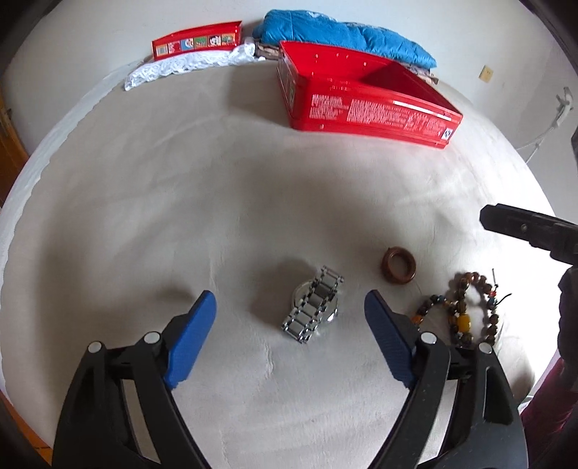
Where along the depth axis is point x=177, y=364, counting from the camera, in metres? around 0.064 metres
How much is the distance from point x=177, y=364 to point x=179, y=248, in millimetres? around 101 millimetres
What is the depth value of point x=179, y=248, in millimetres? around 149 millimetres
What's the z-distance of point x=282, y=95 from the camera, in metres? around 0.274 metres
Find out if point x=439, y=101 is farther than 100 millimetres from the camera yes
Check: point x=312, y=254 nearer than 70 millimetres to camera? no
